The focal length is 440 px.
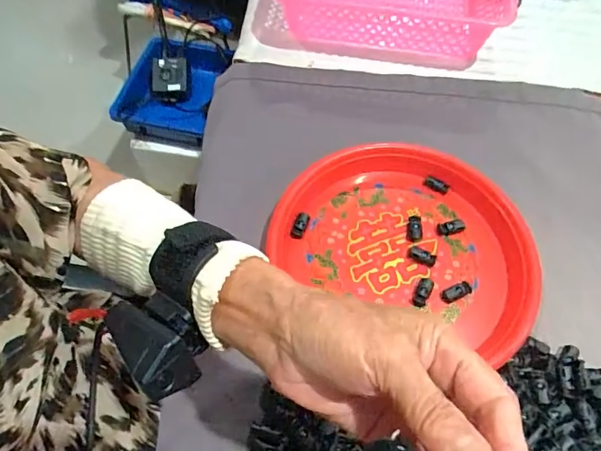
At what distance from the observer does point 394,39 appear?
587 mm

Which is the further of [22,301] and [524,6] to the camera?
[524,6]

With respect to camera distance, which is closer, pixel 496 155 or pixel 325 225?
pixel 325 225

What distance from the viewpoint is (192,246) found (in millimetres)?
251

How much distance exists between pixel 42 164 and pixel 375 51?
0.48 metres

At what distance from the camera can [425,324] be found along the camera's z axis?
7.83 inches

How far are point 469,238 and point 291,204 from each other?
0.19 m

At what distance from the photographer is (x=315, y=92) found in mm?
568

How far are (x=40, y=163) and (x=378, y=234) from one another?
0.31m

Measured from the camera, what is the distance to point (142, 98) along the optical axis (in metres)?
0.93

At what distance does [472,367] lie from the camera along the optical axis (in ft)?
0.62

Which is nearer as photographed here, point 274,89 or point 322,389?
point 322,389

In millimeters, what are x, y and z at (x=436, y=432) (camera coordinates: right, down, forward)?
(53, 80, 171)

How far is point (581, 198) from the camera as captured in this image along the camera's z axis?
495mm

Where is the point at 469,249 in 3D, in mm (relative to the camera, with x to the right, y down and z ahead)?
(175, 25, 457)

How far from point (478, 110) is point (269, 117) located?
0.26 metres

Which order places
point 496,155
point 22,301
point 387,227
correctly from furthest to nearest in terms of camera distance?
point 496,155
point 387,227
point 22,301

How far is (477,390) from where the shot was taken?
0.19 metres

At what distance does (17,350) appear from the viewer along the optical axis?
0.838 ft

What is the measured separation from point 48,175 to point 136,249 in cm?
7.4

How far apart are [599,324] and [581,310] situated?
20 millimetres

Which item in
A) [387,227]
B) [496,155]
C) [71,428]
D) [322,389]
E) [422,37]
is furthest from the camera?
[422,37]

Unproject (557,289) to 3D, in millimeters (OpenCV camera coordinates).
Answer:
(267, 66, 459)
